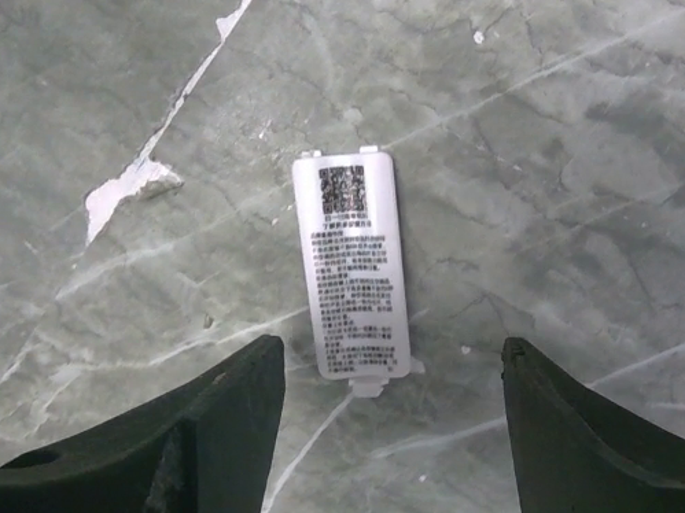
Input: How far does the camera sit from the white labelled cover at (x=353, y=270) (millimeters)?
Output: 148 millimetres
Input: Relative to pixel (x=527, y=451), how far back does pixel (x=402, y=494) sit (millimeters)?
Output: 65 millimetres
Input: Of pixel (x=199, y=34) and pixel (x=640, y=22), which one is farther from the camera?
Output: Pixel (x=199, y=34)
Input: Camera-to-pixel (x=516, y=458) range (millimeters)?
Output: 119 millimetres
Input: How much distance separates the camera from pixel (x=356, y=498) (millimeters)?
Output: 177 millimetres
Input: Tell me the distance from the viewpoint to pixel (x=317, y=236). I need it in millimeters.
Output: 147 millimetres
